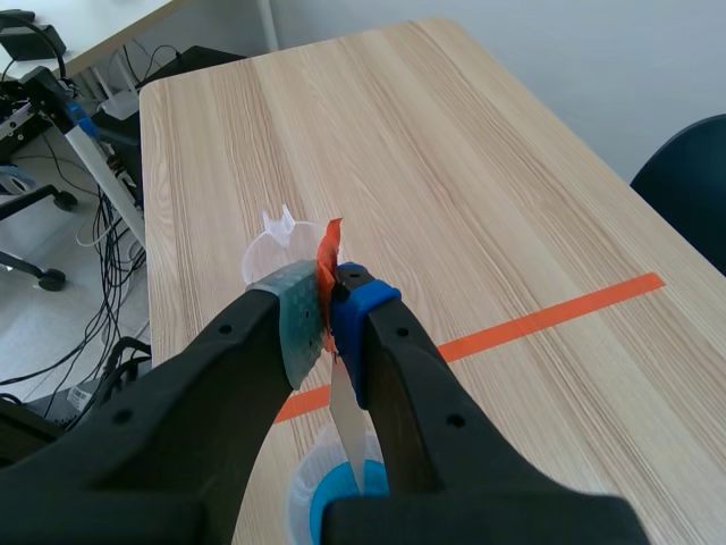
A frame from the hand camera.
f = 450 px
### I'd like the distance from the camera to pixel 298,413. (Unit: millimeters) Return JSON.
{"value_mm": 412}

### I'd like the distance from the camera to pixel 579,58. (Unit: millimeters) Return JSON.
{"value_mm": 967}

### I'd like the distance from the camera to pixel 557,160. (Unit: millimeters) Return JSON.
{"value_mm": 591}

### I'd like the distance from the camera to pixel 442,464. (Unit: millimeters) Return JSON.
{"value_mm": 58}

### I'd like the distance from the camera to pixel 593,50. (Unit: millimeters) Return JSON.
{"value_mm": 936}

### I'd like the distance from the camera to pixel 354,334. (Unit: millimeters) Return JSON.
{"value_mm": 103}

